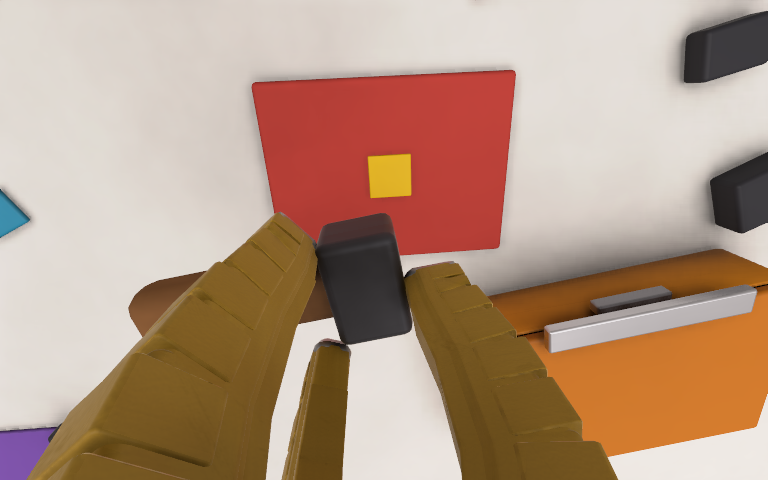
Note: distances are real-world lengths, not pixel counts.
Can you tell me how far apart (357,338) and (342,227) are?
1.72 inches

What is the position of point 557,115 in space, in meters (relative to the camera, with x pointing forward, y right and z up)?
(0.224, 0.114, 0.082)

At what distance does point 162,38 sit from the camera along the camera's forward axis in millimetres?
193

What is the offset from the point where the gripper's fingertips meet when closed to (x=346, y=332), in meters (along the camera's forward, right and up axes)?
(-0.001, -0.001, -0.011)

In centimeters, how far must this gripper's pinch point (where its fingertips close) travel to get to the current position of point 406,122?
13.0

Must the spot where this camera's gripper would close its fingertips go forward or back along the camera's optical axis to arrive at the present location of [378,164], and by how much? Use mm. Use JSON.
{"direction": "forward", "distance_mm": 88}

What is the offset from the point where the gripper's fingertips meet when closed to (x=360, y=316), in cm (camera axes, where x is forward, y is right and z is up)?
(-0.3, 0.4, -0.4)

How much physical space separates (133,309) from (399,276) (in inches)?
4.05

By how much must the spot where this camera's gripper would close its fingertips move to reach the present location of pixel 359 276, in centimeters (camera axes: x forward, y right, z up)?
(-1.0, 0.4, 1.1)

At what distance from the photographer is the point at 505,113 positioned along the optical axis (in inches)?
8.48

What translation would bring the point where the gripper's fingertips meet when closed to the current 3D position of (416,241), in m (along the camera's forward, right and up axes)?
(0.113, 0.037, 0.023)

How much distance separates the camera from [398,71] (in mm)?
207

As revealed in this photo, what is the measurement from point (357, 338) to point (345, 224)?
45 millimetres

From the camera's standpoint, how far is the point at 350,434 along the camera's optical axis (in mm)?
327

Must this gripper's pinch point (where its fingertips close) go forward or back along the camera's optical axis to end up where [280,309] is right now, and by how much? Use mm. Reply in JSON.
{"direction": "back", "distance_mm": 53}

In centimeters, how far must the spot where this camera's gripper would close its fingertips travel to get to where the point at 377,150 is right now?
11.9

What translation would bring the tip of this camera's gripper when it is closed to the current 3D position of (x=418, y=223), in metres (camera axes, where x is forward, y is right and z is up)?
(0.108, 0.037, 0.036)

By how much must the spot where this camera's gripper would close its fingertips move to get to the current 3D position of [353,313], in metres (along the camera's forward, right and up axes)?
(-0.004, 0.002, -0.003)

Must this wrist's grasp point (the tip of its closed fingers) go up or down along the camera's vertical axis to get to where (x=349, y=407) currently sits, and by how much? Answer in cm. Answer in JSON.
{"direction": "down", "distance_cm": 12.9}

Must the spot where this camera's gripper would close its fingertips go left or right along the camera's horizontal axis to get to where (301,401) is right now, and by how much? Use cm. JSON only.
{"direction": "left", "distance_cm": 1.8}
